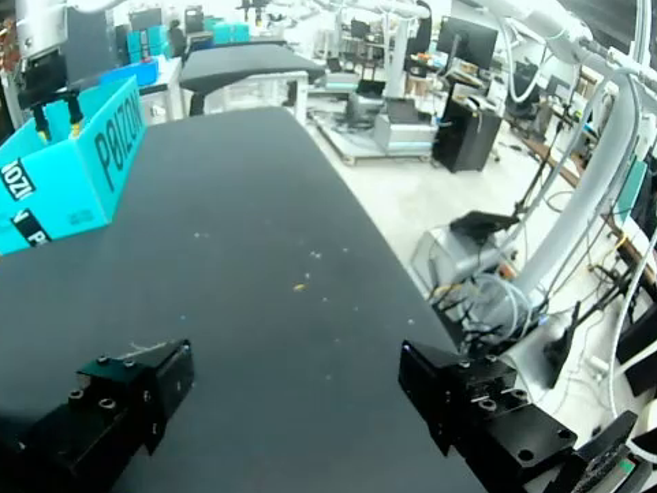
<question>From the camera's point of view, is the point at x=261, y=383 more than 50 cm away? (yes/no)</question>
<answer>No</answer>
<question>What is the distance between the camera and the point at x=465, y=41? Give it in centimetres.</question>
<answer>159.7 cm</answer>
<question>Is the point at x=175, y=291 less than 70 cm away from where the picture was taken? (yes/no)</question>
<answer>Yes</answer>
